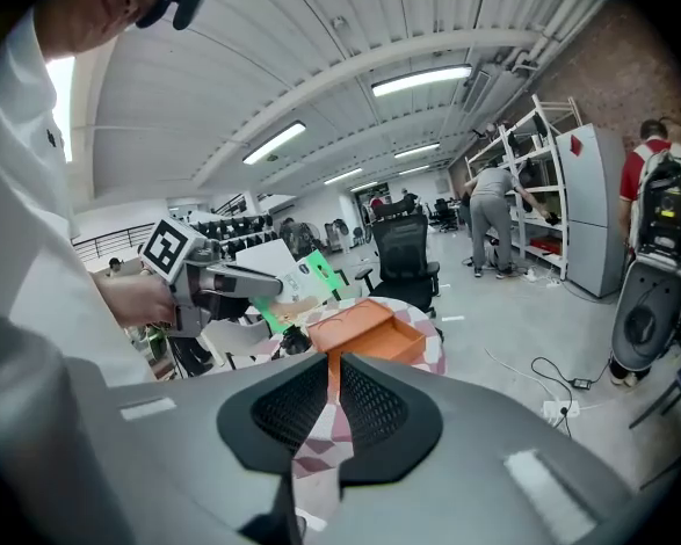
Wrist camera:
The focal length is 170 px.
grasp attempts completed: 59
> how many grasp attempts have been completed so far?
59 grasp attempts have been completed.
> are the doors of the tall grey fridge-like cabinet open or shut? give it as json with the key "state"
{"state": "shut"}
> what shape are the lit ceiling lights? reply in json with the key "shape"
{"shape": "long rectangle"}
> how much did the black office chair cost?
can't tell from a photo
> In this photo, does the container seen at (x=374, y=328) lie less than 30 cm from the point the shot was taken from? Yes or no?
No.
